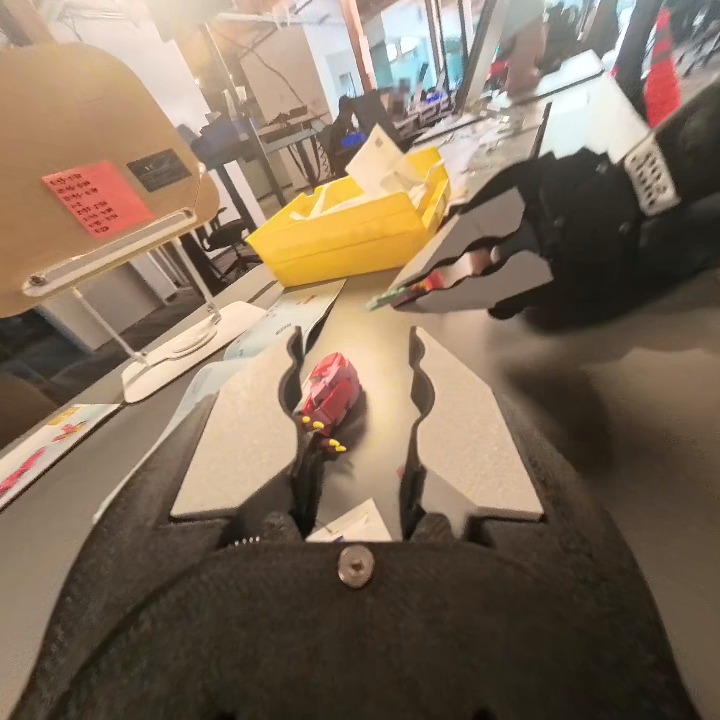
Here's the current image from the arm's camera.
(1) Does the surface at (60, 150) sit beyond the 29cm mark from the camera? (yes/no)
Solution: yes
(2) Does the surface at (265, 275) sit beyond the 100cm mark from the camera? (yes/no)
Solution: no
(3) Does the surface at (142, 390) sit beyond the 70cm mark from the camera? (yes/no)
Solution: no
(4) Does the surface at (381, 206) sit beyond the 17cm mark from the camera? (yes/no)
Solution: yes
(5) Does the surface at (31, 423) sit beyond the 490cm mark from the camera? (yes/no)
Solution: no
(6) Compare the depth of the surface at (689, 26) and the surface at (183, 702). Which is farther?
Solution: the surface at (689, 26)
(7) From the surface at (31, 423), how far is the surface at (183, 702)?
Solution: around 298.2cm
